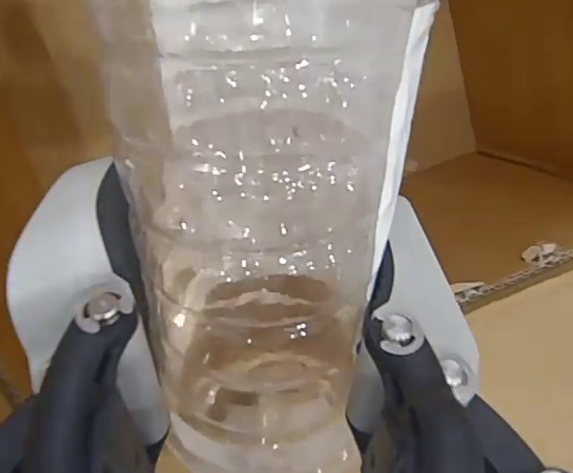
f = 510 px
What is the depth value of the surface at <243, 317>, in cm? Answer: 10.1 cm
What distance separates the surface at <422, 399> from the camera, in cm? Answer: 8.2 cm
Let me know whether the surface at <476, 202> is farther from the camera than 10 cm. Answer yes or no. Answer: yes
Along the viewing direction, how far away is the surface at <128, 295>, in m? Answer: 0.094 m
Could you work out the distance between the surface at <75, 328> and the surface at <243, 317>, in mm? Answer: 32 mm
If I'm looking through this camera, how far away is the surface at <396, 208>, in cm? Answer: 12.2 cm
